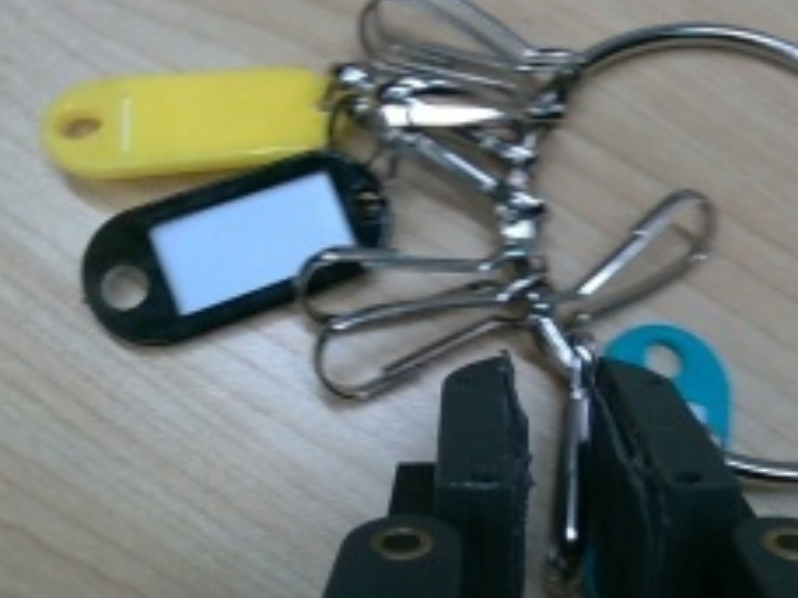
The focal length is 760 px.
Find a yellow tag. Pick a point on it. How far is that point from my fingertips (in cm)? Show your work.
Where the fingertips would meet: at (545, 418), depth ≈ 11.2 cm
Yellow tag: at (180, 120), depth ≈ 12.4 cm
Forward = object depth − fingertip depth = 12.4 − 11.2 = 1.2 cm
Right of the fingertips ≈ -5.9 cm
Down from the fingertips ≈ -4.8 cm
Straight-line distance = √(forward² + right² + down²) = √(1.2² + (-5.9)² + (-4.8)²) = 7.7 cm
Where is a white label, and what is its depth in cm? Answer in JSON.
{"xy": [232, 253], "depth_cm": 12.0}
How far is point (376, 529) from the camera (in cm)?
7.1
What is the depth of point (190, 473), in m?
0.113
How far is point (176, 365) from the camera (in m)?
0.118
